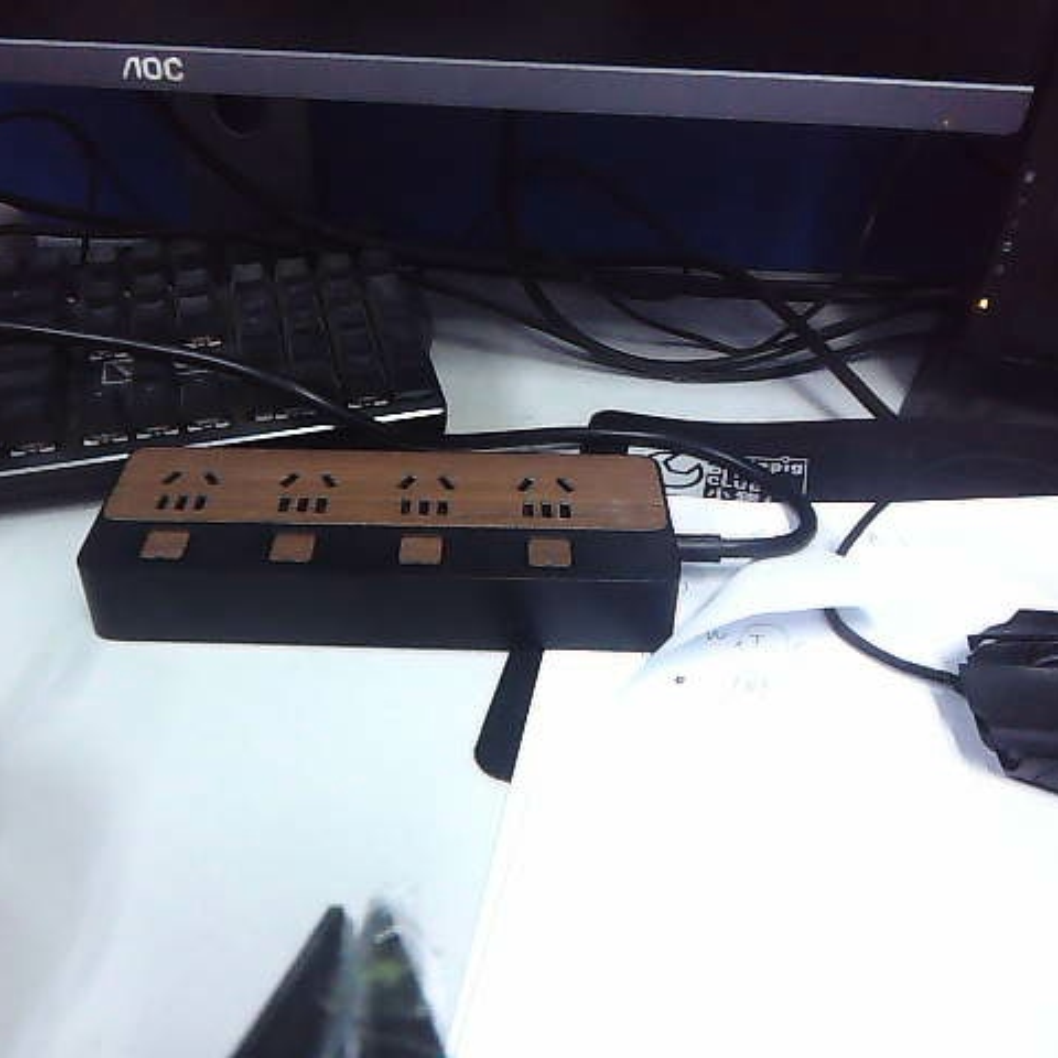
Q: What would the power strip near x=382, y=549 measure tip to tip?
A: It's about 7.6in long.
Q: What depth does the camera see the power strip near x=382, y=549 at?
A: 12.8in from the camera.
